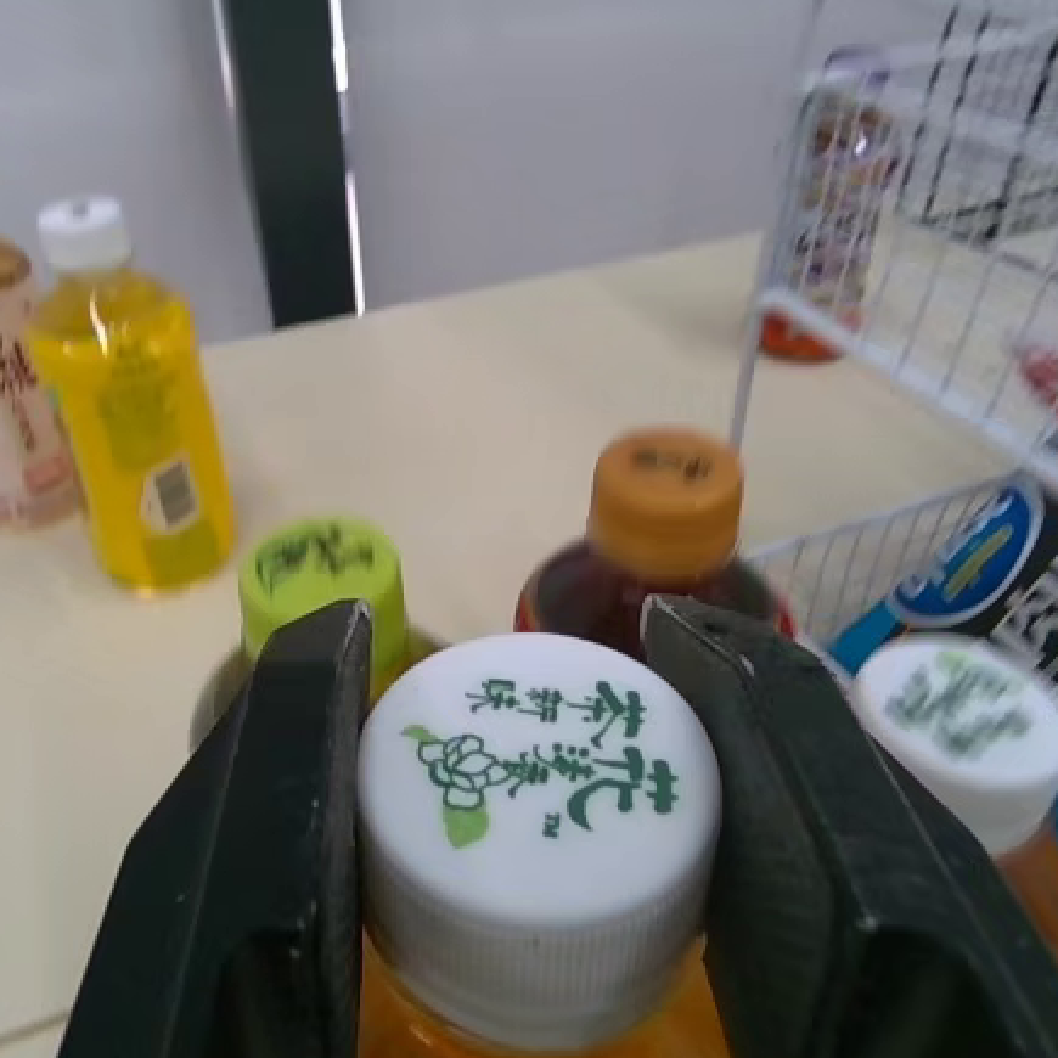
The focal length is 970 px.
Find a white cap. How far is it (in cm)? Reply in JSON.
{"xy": [538, 779], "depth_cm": 7.7}
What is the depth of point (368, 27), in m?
0.764
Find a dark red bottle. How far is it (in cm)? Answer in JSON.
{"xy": [662, 521], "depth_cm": 18.8}
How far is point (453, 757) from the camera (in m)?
0.080
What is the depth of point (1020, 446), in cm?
20.2
